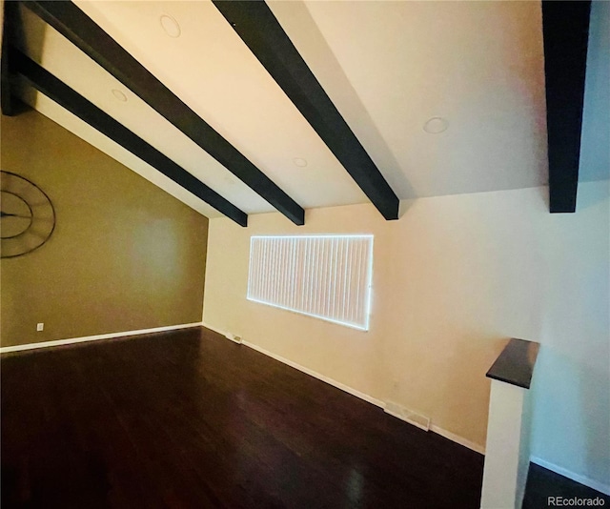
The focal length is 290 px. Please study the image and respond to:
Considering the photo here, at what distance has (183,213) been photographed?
18.1 ft

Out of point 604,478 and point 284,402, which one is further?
point 284,402

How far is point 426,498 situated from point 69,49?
4.66 meters

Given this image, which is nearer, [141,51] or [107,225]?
[141,51]

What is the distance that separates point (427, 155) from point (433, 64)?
78 centimetres

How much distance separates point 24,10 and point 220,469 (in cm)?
394

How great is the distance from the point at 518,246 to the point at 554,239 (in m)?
0.22

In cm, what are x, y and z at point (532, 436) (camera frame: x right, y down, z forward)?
(174, 139, 222)

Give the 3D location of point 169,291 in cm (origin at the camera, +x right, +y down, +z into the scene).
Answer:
(-253, 68, 540)

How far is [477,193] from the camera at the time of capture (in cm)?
253

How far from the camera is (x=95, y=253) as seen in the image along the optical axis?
4.60 meters

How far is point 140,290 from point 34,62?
332 centimetres

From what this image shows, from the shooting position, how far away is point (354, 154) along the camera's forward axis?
7.98 feet

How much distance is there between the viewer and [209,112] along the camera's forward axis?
2797 millimetres

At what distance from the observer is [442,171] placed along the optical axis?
2449mm

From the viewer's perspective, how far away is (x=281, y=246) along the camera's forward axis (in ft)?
14.6

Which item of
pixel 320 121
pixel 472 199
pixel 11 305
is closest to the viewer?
pixel 320 121

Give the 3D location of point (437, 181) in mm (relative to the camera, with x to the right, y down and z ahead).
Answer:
(1181, -648, 2576)

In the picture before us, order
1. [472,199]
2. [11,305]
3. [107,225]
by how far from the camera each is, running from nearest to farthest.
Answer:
[472,199], [11,305], [107,225]

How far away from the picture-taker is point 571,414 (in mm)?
2096

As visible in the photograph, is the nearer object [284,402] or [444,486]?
[444,486]

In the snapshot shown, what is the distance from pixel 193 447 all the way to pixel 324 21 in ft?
9.91

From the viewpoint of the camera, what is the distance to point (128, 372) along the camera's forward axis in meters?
3.51
